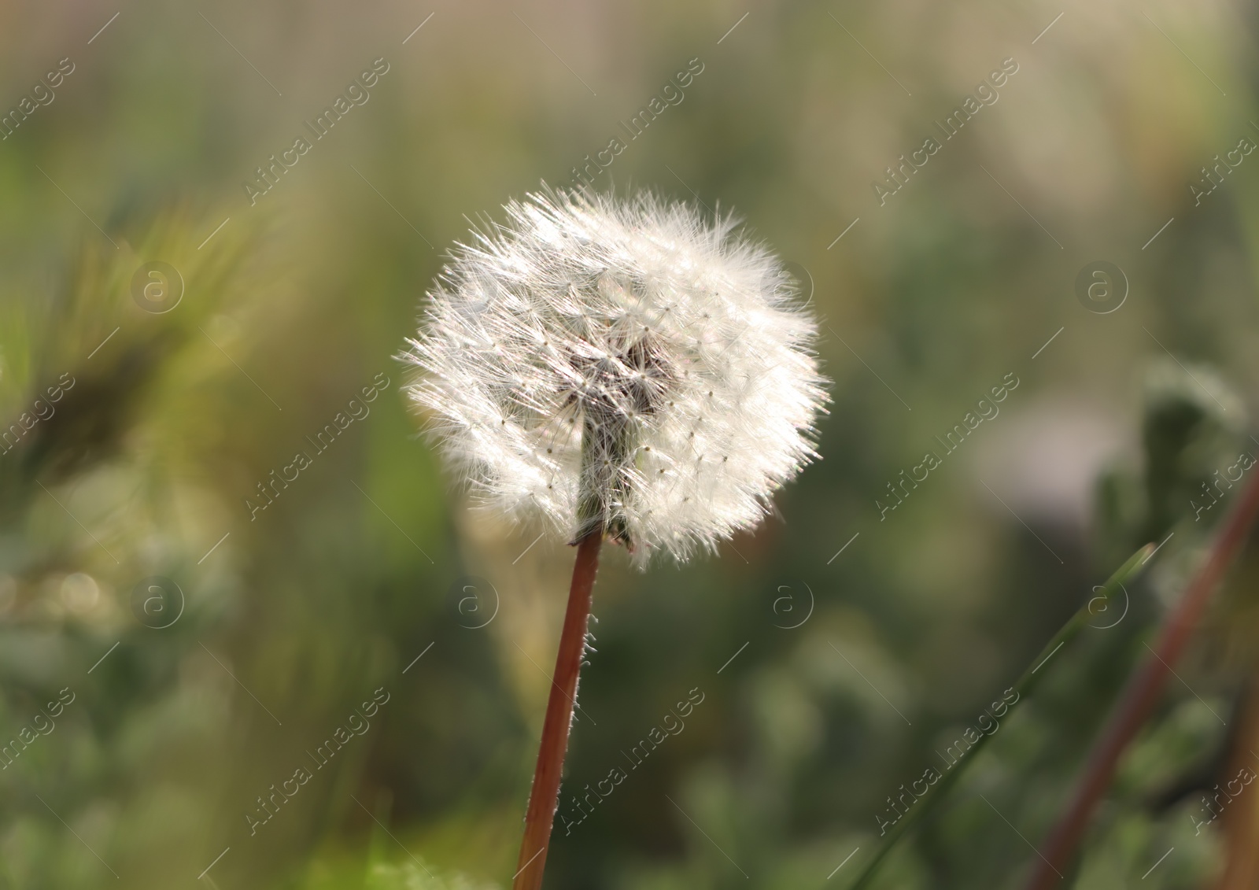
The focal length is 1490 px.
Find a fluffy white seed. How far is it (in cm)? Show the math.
Location: (618, 369)
Edges: (426, 308), (811, 430)
Apparent size = sqrt((811 - 426)^2 + (430 - 308)^2) = 404 px
True size ≈ 3.9 cm
Distance = focal length * true size / apparent size = 1490 * 3.9 / 404 = 14.4 cm
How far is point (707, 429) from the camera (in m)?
0.142
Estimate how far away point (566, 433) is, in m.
0.143
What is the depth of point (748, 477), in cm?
14.0
